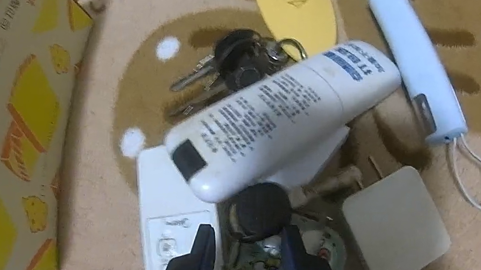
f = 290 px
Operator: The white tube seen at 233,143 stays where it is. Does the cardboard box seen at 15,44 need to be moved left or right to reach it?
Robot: right
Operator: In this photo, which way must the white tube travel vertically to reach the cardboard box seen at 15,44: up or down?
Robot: up
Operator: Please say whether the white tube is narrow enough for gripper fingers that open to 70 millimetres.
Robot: yes
